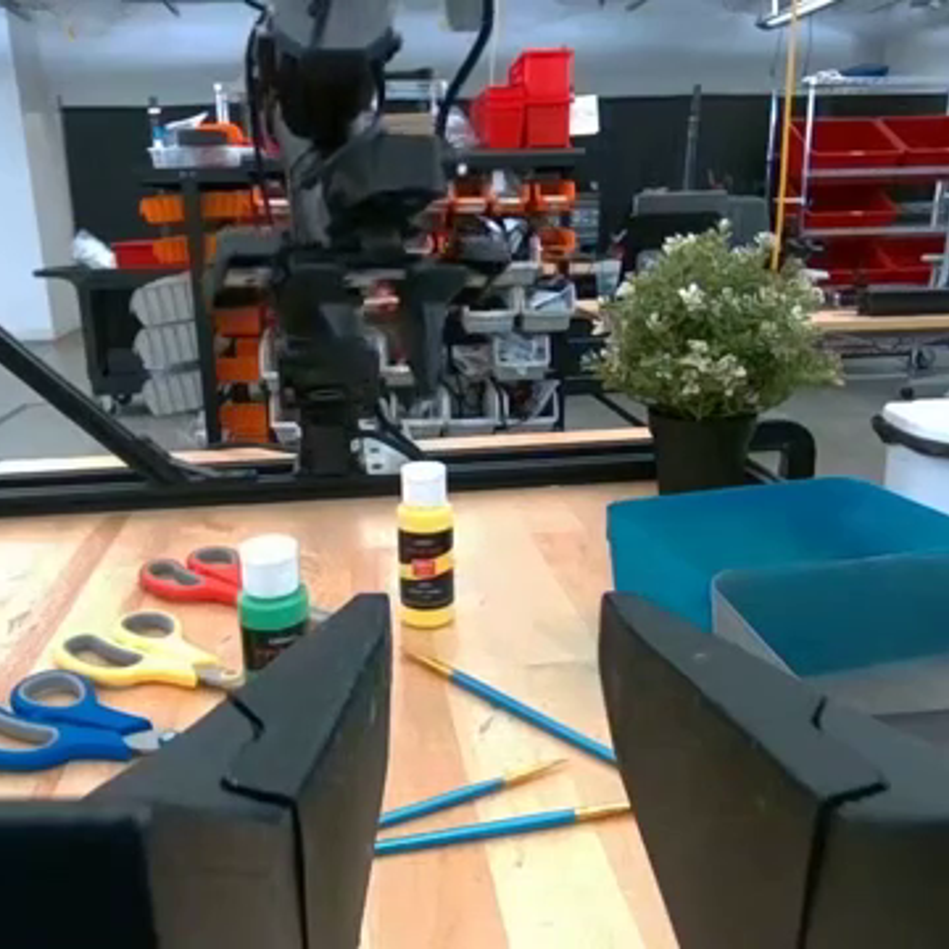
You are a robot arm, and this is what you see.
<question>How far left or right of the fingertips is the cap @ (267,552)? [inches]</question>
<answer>Laterally, the cap @ (267,552) lies away from the gripper tips by 3.0 inches left.</answer>
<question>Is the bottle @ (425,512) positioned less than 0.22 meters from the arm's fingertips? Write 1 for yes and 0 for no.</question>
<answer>0</answer>
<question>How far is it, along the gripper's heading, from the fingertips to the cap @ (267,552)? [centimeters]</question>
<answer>Measured along the approach axis, the fingertips are short of the cap @ (267,552) by 26.1 centimeters.</answer>
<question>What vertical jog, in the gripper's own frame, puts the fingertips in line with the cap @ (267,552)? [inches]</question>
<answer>In the end effector's frame, the vertical correction needed to align with the cap @ (267,552) is 4.4 inches down.</answer>
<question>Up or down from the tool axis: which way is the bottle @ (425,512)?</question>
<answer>In the end effector's frame, the vertical direction toward the bottle @ (425,512) is down.</answer>
